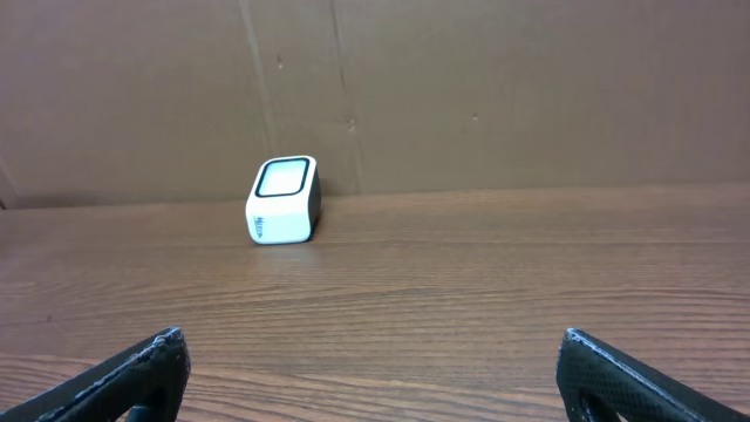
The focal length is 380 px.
Prompt: Should the hand be moved left or right to match up with the small white box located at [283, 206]?
A. left
B. right
Response: A.

Prompt: What depth would a depth sensor at the camera report for the small white box?
A. 0.056 m
B. 0.246 m
C. 0.118 m
D. 0.514 m
Response: D.

